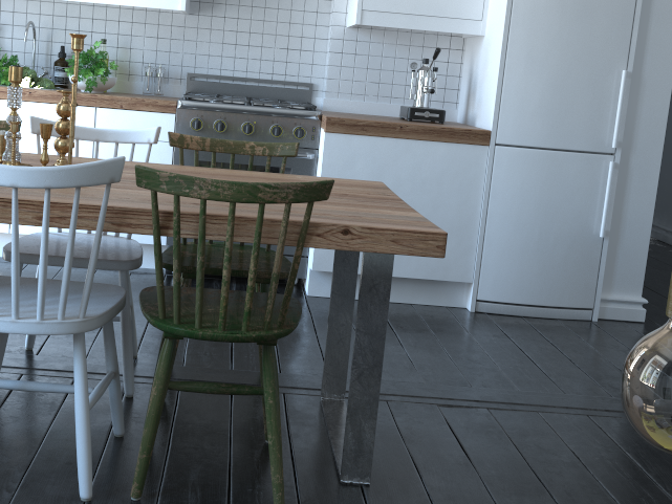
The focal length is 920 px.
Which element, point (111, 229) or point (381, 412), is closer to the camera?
point (111, 229)

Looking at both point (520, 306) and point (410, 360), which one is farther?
point (520, 306)

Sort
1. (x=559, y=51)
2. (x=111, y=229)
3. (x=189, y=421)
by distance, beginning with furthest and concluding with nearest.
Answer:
(x=559, y=51) → (x=189, y=421) → (x=111, y=229)

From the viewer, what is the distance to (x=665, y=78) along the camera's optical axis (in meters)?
4.49

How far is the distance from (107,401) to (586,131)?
2.64 meters

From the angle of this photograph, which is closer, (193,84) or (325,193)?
(325,193)

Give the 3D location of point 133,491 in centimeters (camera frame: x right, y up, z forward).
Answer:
(-49, -59, 226)

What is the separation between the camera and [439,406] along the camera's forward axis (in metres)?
3.19

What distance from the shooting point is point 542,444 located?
294 cm

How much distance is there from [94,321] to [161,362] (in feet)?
0.64

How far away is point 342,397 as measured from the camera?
10.1ft

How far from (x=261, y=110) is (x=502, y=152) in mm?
1160

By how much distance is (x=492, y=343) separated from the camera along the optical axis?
4.03 m

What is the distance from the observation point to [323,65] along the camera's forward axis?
5071 millimetres

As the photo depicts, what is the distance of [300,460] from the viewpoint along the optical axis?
103 inches

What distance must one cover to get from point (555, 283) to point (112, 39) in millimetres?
2643

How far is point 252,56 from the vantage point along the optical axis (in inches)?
198

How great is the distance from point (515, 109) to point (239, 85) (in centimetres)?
154

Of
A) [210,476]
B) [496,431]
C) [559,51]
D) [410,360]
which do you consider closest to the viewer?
[210,476]

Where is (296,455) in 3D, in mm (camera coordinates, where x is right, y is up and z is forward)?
(-115, -573, 2641)

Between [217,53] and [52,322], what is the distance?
312 cm

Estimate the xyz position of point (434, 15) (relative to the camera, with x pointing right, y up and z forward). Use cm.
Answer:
(49, 117, 456)

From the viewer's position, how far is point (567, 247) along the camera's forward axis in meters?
4.51
